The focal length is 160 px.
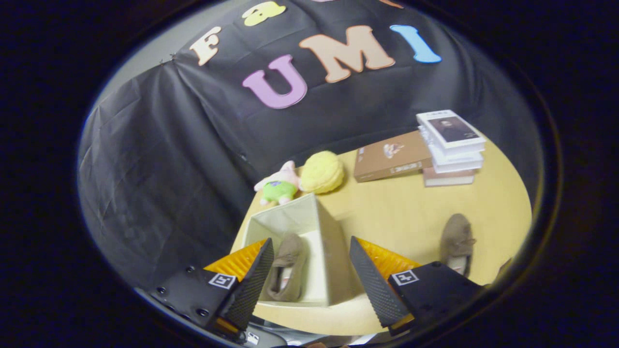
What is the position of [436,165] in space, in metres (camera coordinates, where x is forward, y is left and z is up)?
(0.357, -0.355, 0.050)

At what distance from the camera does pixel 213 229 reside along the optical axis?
0.818 m

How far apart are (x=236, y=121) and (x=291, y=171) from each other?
1.816ft

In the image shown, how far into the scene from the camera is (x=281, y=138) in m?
0.894

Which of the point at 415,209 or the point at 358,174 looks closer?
the point at 415,209

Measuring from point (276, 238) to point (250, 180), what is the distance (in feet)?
2.525

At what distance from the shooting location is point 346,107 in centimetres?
70.0

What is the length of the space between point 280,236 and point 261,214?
0.125 meters

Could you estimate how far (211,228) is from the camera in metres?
0.803

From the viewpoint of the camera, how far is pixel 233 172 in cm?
96.4

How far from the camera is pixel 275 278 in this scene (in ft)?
1.111

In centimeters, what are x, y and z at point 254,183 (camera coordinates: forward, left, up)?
(112.3, 43.7, -2.7)

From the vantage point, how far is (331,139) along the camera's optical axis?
2.798 feet

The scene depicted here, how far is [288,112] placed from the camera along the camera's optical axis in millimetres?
772

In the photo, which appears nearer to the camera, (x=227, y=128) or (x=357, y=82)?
(x=357, y=82)

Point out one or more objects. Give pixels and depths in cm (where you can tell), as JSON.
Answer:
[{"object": "wooden table", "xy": [411, 208], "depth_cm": 37.3}, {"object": "yellow fluffy ball", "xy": [322, 171], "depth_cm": 52.9}, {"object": "brown book", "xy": [391, 157], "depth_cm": 47.6}, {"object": "cream fabric storage box", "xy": [325, 227]}]

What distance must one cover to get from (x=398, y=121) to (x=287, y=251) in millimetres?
826

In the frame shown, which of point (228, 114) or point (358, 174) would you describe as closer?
point (358, 174)
